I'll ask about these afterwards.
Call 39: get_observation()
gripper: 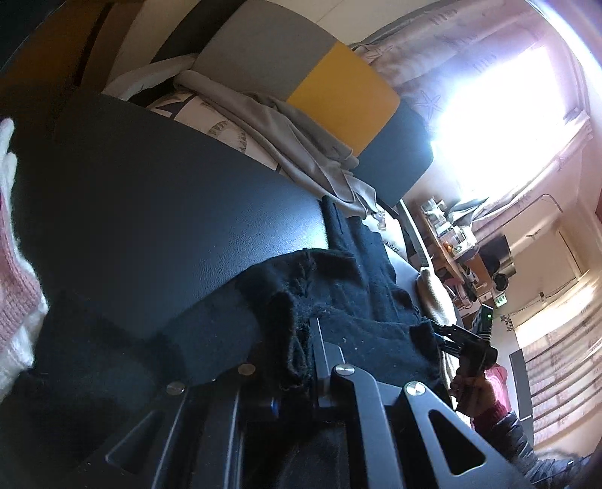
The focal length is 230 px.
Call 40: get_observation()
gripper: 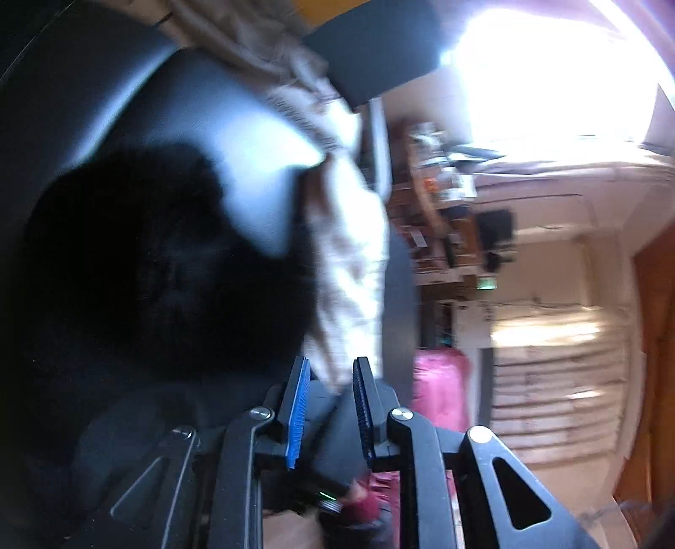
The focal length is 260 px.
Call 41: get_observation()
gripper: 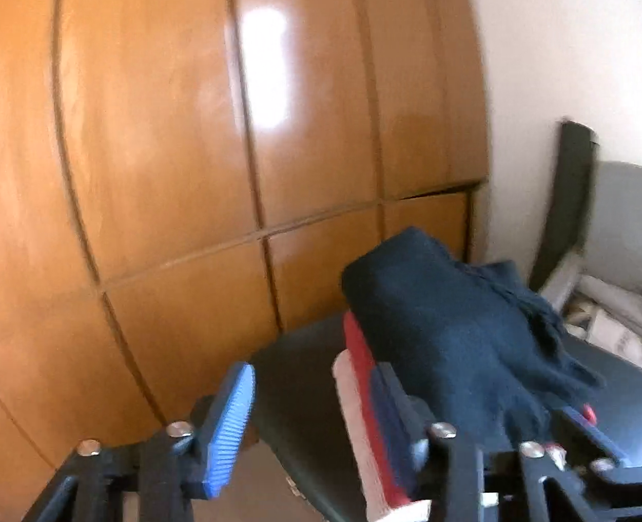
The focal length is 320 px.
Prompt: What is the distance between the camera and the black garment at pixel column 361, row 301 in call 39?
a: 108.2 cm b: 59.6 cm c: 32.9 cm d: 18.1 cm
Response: c

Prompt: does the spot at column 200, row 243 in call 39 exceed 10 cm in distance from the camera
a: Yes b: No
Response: a

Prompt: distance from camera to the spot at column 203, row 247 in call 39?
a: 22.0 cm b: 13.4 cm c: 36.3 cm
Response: a

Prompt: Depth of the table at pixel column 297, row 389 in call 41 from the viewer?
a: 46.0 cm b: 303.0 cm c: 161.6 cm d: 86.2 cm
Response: a

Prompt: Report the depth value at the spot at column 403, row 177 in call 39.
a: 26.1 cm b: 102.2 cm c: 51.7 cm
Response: b

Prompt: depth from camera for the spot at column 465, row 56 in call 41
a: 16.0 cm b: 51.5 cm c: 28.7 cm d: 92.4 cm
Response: d

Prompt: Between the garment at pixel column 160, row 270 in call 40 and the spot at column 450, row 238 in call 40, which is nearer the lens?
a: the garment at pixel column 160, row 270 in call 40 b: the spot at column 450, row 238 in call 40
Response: a

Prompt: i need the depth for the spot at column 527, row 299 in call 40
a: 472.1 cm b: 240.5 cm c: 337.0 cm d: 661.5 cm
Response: b

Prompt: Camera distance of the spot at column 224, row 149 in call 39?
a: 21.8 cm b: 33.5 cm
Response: b

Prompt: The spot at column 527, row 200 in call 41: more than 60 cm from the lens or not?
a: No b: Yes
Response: b

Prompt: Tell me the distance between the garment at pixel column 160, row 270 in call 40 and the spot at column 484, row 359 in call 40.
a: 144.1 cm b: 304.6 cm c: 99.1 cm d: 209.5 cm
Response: b

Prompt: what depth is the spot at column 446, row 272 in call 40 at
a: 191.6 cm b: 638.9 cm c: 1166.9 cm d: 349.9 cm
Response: a

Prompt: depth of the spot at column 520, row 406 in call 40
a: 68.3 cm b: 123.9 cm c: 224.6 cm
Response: c

